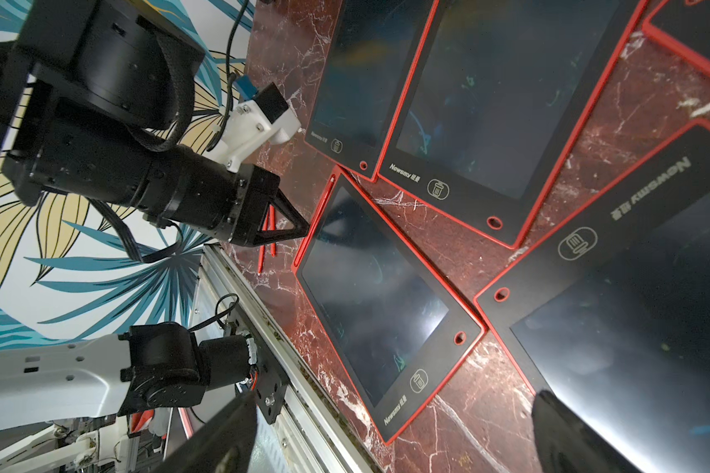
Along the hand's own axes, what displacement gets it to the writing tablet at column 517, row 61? Right by 8.1 centimetres, up by 10.7 centimetres and forward by 15.5 centimetres.
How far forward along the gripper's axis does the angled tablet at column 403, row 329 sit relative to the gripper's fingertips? Around 12.2 centimetres.
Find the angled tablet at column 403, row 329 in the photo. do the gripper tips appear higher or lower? Lower.
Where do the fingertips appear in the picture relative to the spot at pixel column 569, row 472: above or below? Above.
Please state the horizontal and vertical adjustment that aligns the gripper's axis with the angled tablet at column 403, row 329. Right by 0.8 centimetres and down by 7.9 centimetres.
